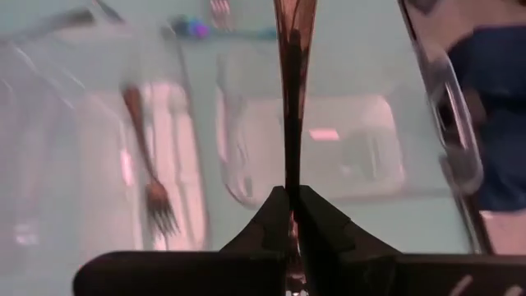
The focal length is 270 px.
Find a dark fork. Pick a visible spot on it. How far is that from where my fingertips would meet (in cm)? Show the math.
Where the fingertips would meet: pixel (290, 197), depth ≈ 11.0 cm
Dark fork: pixel (161, 217), depth ≈ 32.5 cm
Forward = object depth - fingertip depth = 32.5 - 11.0 = 21.5 cm
Right of the fingertips ≈ -13.8 cm
Down from the fingertips ≈ 6.3 cm
Distance = sqrt(forward^2 + right^2 + down^2) = sqrt(21.5^2 + (-13.8)^2 + 6.3^2) = 26.3 cm
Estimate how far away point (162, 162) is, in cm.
34.4
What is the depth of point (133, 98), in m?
0.364
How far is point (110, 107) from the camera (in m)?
0.357
